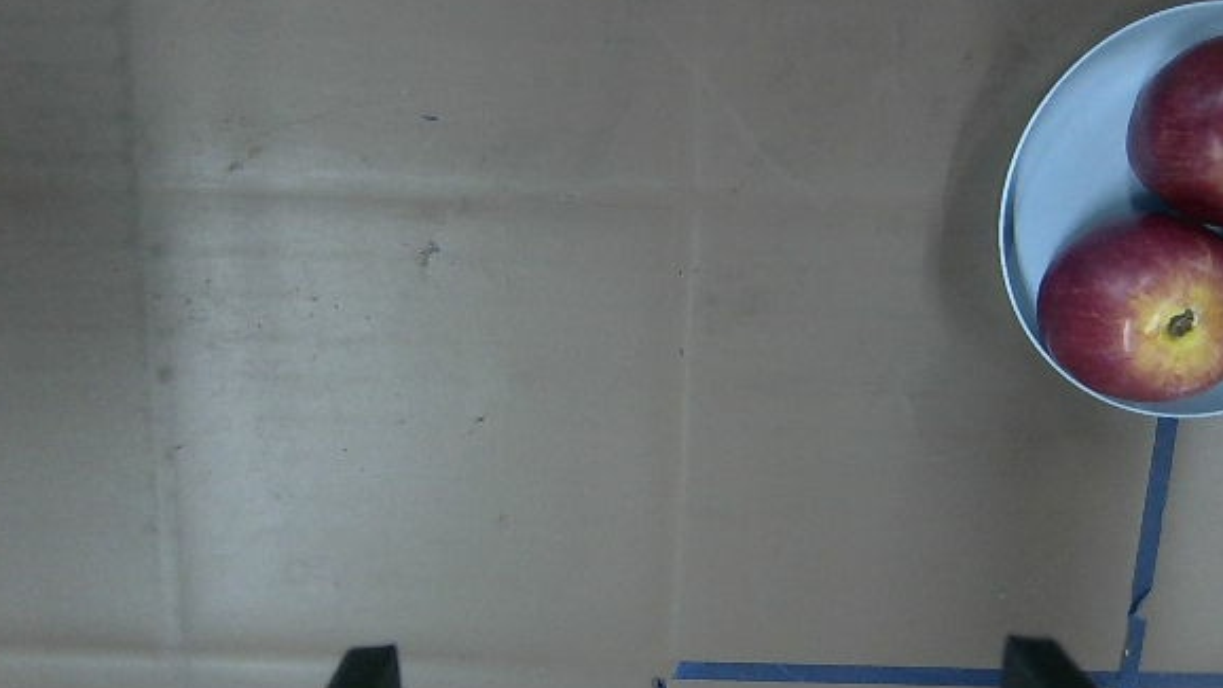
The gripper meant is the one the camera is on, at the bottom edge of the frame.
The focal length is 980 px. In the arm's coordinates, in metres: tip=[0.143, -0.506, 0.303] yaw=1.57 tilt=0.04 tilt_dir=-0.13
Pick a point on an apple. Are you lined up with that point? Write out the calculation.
Apple: at (1147, 301)
Going straight down, the gripper lands at: (653, 347)
Gap right in the picture ≈ 0.195 m
Gap up in the picture ≈ 0.026 m
Picture right, in the arm's axes = (cos(yaw), sin(yaw)) = (cos(1.57), sin(1.57)) = (0.001, 1.000)
Picture up, in the arm's axes = (-sin(yaw), cos(yaw)) = (-1.000, 0.001)
Move = gap right · picture right + gap up · picture up = 0.195 · (0.001, 1.000) + 0.026 · (-1.000, 0.001) = (-0.026, 0.195) m
Goal = tip + move = (0.143, -0.506) + (-0.026, 0.195) = (0.117, -0.311) m
Distance to move = √((-0.026)² + 0.195²) = 0.197 m
Lined up (within 0.02 m)? 0.197 ≥ 0.02, so no
